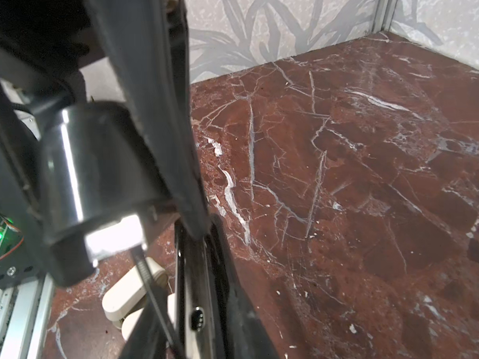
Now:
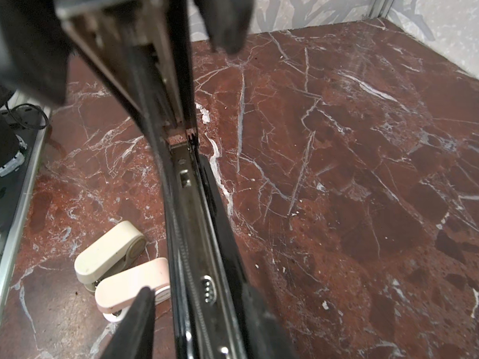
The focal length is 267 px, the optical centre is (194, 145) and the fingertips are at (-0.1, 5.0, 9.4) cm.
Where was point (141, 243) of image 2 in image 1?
[164, 278]
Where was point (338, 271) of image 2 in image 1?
[363, 291]
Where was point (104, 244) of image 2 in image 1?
[128, 281]
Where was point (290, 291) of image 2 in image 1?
[314, 316]
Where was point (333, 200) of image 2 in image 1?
[352, 218]
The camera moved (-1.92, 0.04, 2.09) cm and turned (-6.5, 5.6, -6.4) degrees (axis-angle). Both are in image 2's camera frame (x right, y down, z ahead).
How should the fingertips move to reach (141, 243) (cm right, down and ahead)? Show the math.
In image 1: (164, 278)
Lens distortion: small
Without the rotation = (164, 278) rotated by (6.5, -5.6, 6.4) degrees = (127, 239)
Disparity in x = 127 - 141 = -14 px
Pixels from centre = 127 - 194 = -67 px
Depth = (focal length * move right - pixels from centre * move ahead) / disparity = (267 * (-1.92) - (-67) * 2.09) / (-14) = (-512.64 - (-140.03)) / (-14) = -372.61 / (-14) = 26.6 cm
Right of the camera: about -5.2 cm
Down from the camera: about 9.1 cm
Offset = (right, down, depth) - fingertips = (-5.2, 9.1, 26.6) - (-0.1, 5.0, 9.4) = (-5.1, 4.1, 17.2) cm
If I closed now, would that point be between the fingertips? no
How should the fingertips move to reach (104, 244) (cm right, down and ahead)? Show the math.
In image 1: (128, 281)
Lens distortion: small, but non-square pixels can throw off triangulation
Estimated depth: about 24.4 cm
Right of the camera: about -8.2 cm
Down from the camera: about 8.4 cm
Offset = (right, down, depth) - fingertips = (-8.2, 8.4, 24.4) - (-0.1, 5.0, 9.4) = (-8.1, 3.4, 15.0) cm
If I closed now, would that point be between the fingertips? no
